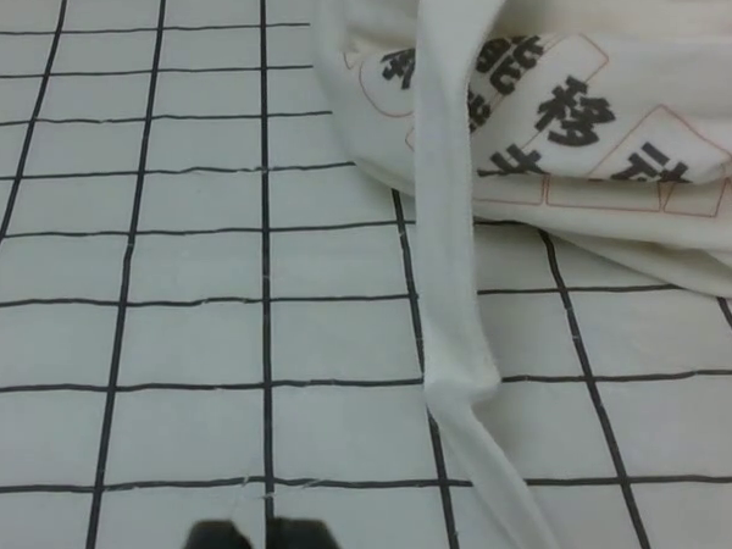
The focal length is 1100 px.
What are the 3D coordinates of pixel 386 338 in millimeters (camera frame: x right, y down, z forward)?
(6, 20, 348)

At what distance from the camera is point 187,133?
44.2 centimetres

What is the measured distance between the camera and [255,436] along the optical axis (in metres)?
0.315

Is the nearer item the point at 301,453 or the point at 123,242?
the point at 301,453

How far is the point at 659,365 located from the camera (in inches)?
13.45

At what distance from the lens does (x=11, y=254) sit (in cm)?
38.2

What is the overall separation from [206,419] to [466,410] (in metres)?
0.076

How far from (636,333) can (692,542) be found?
0.079 metres

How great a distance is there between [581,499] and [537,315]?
2.91 inches

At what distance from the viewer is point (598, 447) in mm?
316

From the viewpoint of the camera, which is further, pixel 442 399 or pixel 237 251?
pixel 237 251

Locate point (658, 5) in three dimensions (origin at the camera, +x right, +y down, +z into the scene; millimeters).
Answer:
(82, -76, 331)

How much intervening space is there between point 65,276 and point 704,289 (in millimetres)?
210

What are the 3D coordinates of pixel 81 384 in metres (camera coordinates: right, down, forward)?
(-0.087, 0.034, 0.330)

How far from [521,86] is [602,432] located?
0.107 m

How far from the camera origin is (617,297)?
36.7 centimetres

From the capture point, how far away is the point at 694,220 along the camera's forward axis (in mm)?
356

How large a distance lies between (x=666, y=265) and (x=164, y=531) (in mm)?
188

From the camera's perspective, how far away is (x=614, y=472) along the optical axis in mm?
309

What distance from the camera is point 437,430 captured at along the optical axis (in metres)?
0.319
